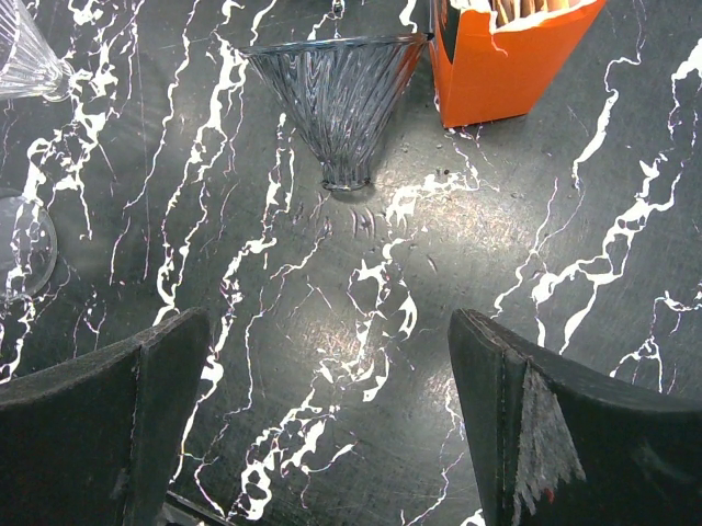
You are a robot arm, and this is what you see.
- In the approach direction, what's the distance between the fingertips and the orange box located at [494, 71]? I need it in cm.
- 11.1 cm
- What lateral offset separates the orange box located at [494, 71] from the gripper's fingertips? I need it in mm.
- 75 mm to the right
